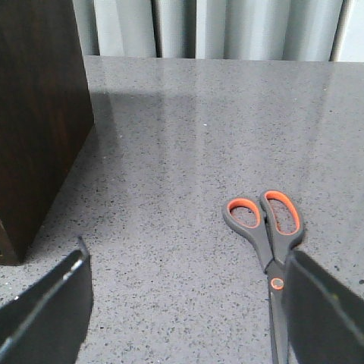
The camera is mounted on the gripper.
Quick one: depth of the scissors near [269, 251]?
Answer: 337 millimeters
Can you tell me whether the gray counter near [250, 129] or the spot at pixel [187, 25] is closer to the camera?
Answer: the gray counter near [250, 129]
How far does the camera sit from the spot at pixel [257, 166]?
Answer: 449 millimeters
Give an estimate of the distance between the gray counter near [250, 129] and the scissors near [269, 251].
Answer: 226 millimeters
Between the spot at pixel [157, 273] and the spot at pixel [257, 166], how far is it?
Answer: 191 millimeters
